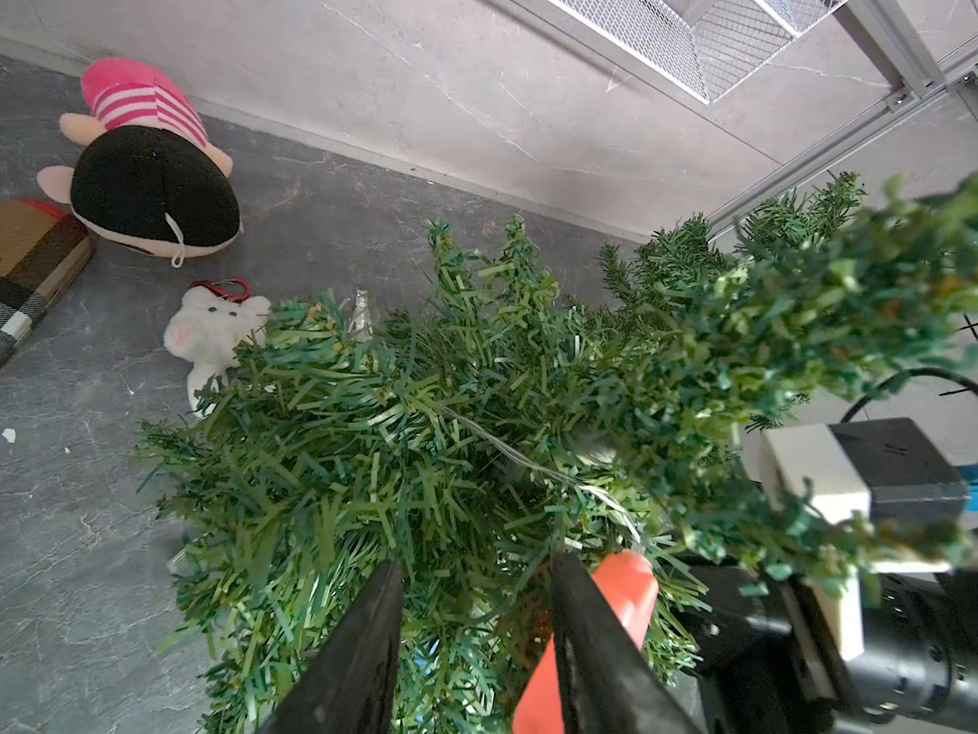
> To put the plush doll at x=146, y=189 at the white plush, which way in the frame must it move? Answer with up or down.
down
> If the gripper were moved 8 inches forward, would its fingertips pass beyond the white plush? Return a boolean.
False
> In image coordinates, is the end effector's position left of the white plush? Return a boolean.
False
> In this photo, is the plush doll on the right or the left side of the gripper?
left
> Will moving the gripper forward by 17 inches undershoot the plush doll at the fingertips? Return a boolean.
False
